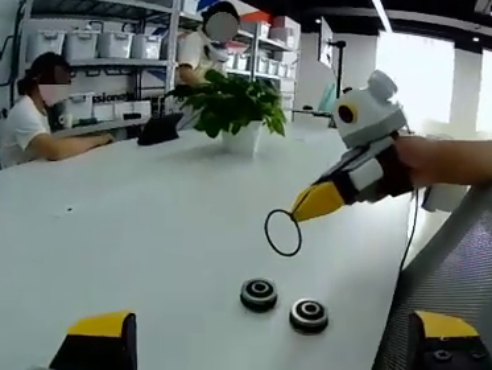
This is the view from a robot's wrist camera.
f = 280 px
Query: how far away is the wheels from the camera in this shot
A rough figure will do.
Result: Approximately 12 inches
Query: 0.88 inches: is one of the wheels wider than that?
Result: Yes
